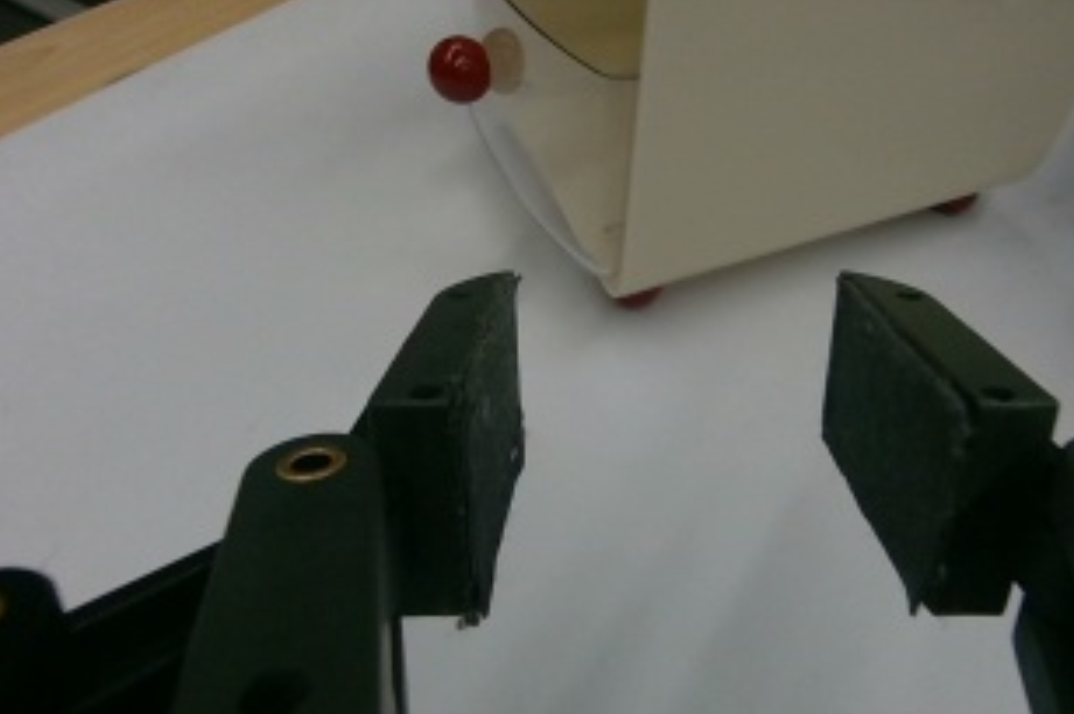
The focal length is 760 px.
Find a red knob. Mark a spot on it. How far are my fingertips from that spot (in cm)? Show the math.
Where the fingertips would meet: at (690, 367), depth ~ 11.2 cm
Red knob: at (460, 75), depth ~ 20.8 cm
Forward = object depth - fingertip depth = 20.8 - 11.2 = 9.6 cm
Right of the fingertips ~ -5.5 cm
Down from the fingertips ~ -7.9 cm
Distance = sqrt(forward**2 + right**2 + down**2) = sqrt(9.6**2 + (-5.5)**2 + (-7.9)**2) = 13.6 cm
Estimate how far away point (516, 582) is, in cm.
17.4
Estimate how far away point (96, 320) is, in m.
0.21
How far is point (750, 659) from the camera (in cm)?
16.6
